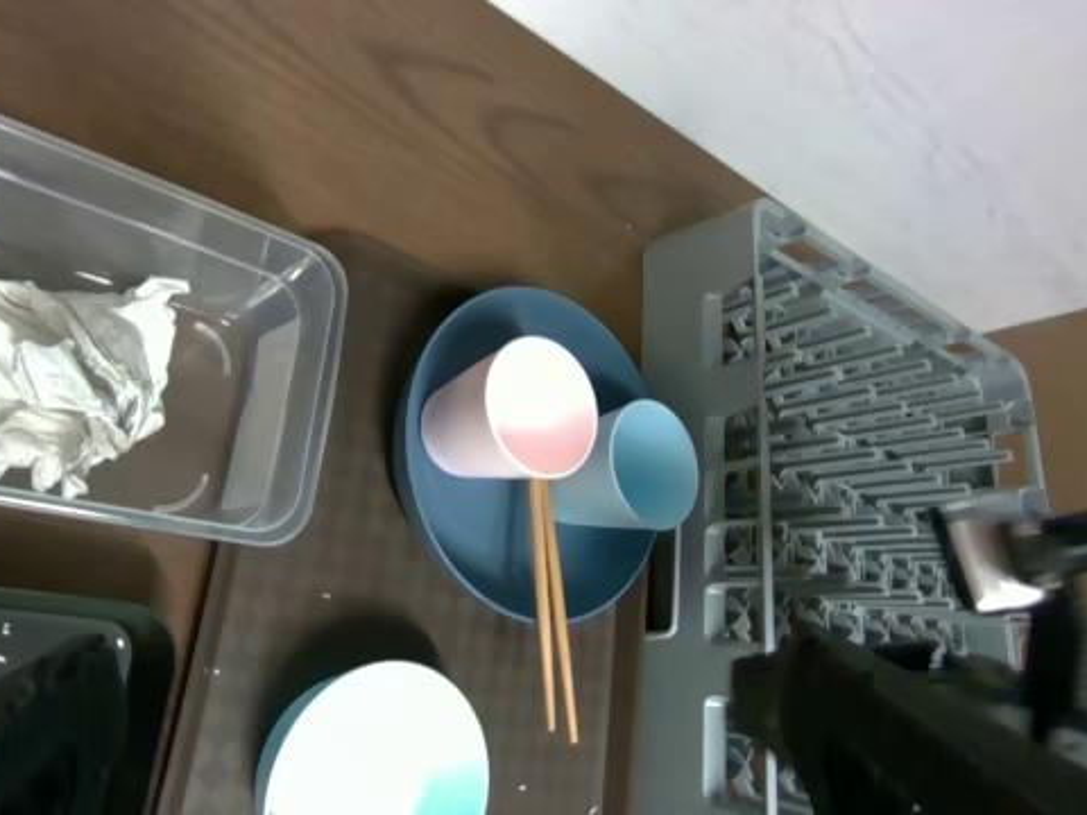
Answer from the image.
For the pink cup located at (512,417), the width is 9.6 centimeters.
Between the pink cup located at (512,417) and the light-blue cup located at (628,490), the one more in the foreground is the pink cup.
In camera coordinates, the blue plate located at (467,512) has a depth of 45.5 centimeters.
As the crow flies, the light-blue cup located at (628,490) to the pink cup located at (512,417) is 10.7 centimeters.
